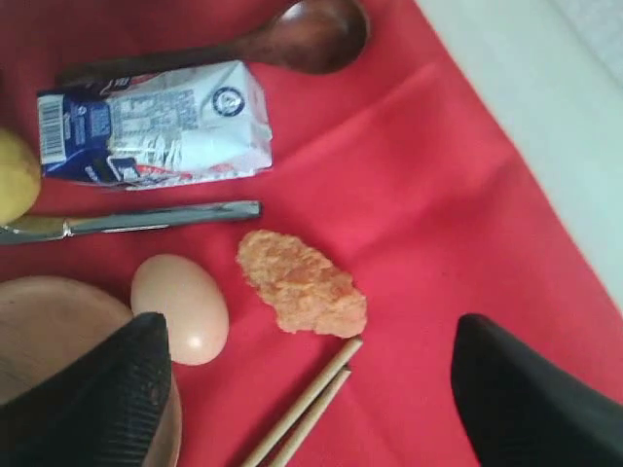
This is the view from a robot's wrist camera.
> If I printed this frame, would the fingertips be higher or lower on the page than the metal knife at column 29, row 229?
lower
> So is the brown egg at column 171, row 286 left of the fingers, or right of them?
left
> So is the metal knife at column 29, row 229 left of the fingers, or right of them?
left
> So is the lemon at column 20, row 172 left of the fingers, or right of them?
left
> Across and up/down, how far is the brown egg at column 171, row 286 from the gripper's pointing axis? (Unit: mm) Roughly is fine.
66 left, 38 down
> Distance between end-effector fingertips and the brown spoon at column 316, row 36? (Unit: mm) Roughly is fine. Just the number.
177
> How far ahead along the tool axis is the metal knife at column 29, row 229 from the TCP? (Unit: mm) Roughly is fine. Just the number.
152
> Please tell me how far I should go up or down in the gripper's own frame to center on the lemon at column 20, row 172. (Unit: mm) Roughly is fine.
7 up
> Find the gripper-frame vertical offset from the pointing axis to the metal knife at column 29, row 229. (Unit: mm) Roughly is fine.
29 down
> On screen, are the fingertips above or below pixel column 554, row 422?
above
